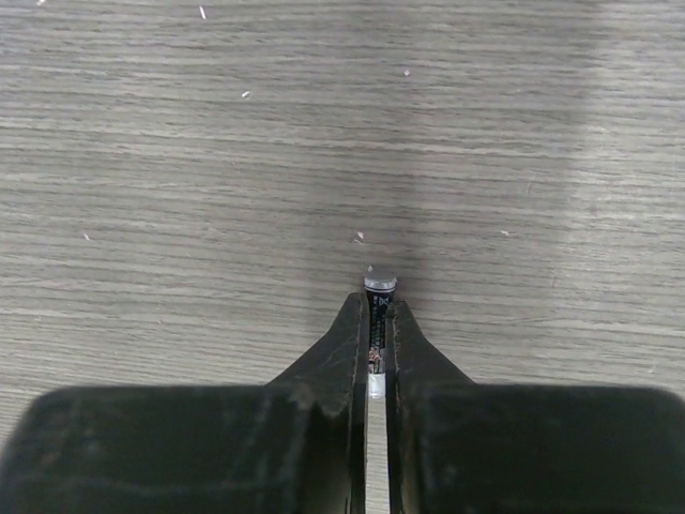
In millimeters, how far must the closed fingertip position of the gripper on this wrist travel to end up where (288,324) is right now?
34

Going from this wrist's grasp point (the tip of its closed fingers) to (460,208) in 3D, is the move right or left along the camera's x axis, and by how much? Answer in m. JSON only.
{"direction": "right", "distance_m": 0.024}

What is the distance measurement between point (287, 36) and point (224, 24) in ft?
0.063

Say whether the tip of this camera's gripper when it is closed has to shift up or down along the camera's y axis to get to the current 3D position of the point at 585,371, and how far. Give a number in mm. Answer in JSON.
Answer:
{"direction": "down", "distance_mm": 20}

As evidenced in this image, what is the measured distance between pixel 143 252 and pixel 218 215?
32mm

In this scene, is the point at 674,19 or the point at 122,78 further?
the point at 122,78

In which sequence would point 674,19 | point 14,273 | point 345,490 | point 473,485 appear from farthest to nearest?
point 14,273, point 674,19, point 345,490, point 473,485

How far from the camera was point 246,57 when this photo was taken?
0.454ft

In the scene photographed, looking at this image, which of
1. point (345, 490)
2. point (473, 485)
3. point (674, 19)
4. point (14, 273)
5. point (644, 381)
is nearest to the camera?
point (473, 485)

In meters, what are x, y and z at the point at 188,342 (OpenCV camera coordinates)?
(-0.055, 0.031, 0.174)

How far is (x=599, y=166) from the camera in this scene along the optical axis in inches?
4.92

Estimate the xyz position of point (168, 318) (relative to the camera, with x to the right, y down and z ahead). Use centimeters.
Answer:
(-6.2, 2.2, 17.2)

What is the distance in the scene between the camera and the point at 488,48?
12.3 cm

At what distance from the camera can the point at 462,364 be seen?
15.3cm

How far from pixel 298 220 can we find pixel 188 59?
57 mm

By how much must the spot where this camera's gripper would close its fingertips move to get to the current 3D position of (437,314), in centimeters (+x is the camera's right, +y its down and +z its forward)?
(1.9, 0.1, 0.0)

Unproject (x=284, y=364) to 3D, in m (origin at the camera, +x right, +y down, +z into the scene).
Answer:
(-0.020, 0.038, 0.168)

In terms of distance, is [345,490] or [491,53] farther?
[491,53]

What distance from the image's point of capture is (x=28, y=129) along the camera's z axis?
161 millimetres

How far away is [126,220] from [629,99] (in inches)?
6.31

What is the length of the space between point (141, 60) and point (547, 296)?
0.472ft

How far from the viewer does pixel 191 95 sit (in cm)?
14.6

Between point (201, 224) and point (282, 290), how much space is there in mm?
34

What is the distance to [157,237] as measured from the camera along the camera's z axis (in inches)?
6.42

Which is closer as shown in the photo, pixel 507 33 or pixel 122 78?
pixel 507 33

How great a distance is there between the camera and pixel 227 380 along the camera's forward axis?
0.175 meters

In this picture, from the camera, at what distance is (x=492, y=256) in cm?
14.0
